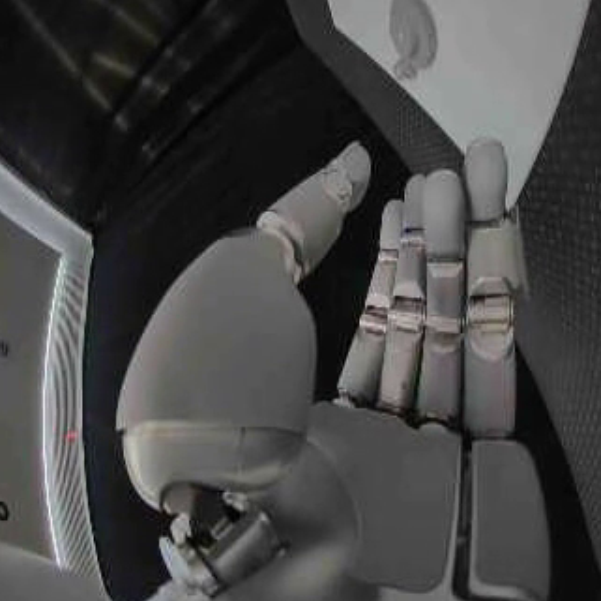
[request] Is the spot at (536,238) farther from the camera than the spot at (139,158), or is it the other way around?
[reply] The spot at (139,158), it's more distant.
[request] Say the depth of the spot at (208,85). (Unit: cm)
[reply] Close to 116.8 cm.
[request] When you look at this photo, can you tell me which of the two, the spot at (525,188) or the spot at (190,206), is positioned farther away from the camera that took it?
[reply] The spot at (190,206) lies farther out.
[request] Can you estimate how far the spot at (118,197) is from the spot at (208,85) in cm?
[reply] 92.0 cm
